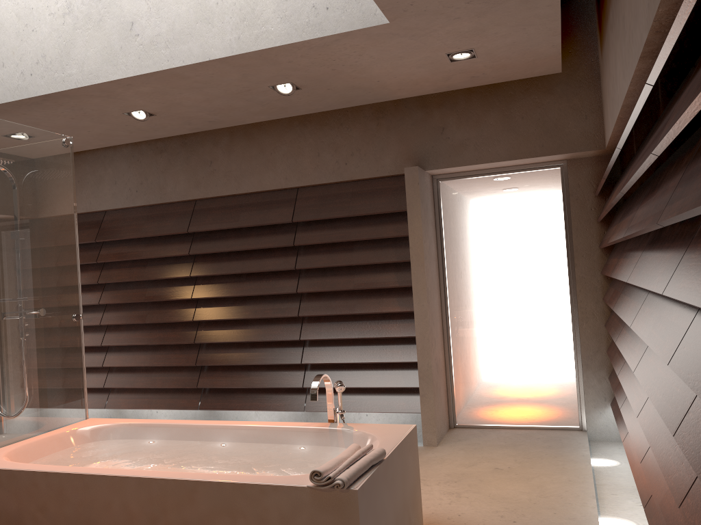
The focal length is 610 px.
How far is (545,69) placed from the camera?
3926mm

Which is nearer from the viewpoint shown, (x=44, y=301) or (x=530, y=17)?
(x=530, y=17)

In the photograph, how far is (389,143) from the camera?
4663 mm

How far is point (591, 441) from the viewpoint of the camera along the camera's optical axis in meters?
4.40

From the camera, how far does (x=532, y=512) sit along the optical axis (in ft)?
10.0

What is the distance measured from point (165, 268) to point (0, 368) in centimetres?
226

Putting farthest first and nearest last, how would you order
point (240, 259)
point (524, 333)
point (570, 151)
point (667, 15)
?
point (240, 259)
point (524, 333)
point (570, 151)
point (667, 15)

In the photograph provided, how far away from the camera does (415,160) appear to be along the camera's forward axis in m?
4.59

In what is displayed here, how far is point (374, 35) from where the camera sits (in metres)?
3.18

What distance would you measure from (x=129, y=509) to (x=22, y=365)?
1.24 m

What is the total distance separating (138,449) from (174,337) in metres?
2.14

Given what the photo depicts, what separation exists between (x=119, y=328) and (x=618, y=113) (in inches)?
174

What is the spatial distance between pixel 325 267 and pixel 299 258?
0.22 meters

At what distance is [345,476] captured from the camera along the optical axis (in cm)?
215

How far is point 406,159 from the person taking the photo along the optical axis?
462 centimetres

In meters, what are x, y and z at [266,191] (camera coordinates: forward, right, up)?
(5.10, -0.70, 0.59)

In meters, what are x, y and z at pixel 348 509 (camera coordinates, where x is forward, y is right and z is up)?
(2.14, -0.01, -0.87)

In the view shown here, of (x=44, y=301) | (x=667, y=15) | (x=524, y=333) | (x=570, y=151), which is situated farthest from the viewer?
(x=524, y=333)

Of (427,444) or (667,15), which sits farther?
(427,444)

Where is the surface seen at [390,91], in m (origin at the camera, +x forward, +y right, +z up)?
(4.20, 0.28, 1.18)

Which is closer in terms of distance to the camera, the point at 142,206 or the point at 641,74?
the point at 641,74

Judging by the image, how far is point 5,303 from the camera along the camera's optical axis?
3159 mm

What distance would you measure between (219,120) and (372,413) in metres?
2.57
